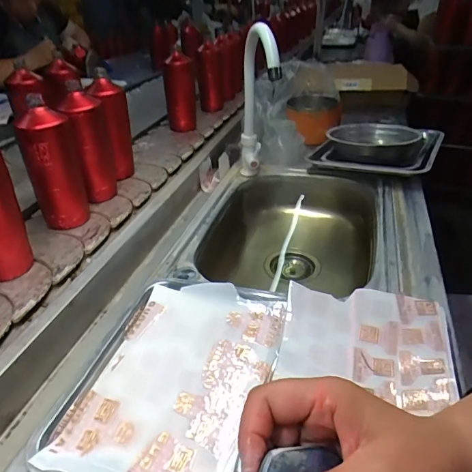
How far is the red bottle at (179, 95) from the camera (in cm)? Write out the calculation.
Endpoints: (177, 49), (181, 132)
True size ~ 21.7 cm
Size in pixels = sqrt((181 - 177)**2 + (132 - 49)**2) = 83 px
Focal length ~ 400 px
Depth = focal length * true size / size in pixels = 400 * 21.7 / 83 = 104.6 cm
